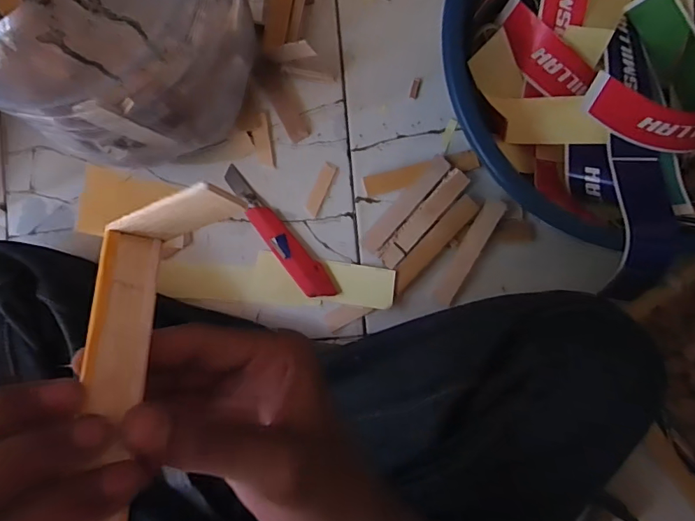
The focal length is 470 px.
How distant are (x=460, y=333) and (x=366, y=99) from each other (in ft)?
0.995

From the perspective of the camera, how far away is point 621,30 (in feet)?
1.462

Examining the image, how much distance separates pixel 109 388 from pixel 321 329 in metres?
0.357

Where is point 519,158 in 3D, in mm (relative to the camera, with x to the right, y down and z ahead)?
(169, -100, 459)

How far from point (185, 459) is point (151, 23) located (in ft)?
0.889

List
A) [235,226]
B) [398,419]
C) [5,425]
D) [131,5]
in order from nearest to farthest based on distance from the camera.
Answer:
[5,425]
[131,5]
[398,419]
[235,226]

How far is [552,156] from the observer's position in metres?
0.457

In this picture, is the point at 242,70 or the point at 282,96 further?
the point at 282,96

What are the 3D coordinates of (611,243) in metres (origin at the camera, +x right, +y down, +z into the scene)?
(0.229, -0.015, 0.403)

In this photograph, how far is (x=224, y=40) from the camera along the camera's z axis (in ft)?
1.336

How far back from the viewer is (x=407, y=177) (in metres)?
0.521

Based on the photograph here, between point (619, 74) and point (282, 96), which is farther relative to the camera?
point (282, 96)

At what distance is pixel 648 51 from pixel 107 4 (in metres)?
0.455

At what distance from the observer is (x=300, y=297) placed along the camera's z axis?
1.703 ft

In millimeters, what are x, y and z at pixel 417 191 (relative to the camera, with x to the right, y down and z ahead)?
(77, -75, 514)

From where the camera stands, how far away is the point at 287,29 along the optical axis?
52.1 cm

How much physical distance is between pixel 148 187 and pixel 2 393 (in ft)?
1.347

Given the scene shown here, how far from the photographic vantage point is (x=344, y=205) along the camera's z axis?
1.742 ft

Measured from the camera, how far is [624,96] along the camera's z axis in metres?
0.411

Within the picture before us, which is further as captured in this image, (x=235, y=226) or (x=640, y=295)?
(x=235, y=226)

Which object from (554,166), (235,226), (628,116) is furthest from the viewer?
(235,226)

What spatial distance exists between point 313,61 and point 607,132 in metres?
0.315

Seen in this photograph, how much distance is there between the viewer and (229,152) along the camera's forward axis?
53.3 centimetres
